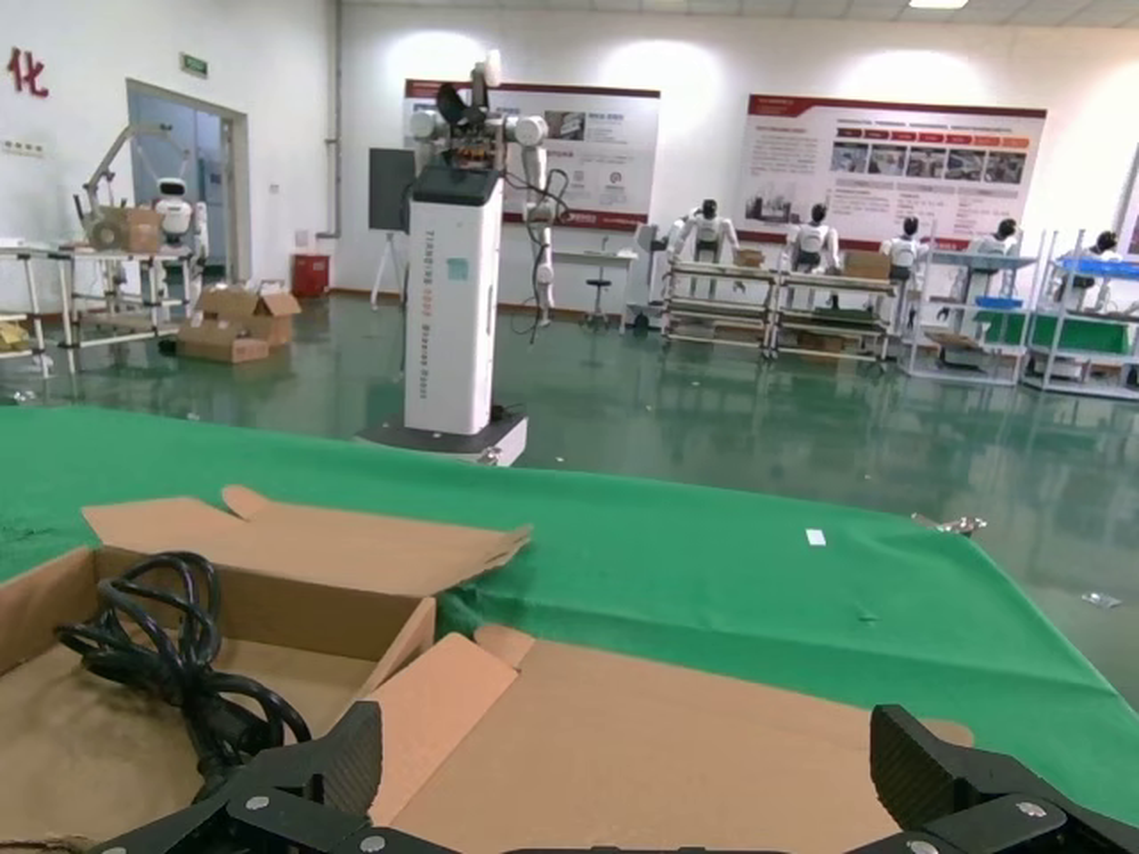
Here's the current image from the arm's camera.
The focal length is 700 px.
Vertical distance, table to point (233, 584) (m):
0.038
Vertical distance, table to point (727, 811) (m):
0.016
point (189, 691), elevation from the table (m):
0.038
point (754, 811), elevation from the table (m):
0.015
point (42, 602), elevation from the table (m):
0.033
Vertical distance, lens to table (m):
0.280
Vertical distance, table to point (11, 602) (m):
0.044
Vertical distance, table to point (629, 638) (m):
0.000
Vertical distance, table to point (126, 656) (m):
0.036
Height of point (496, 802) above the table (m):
0.022
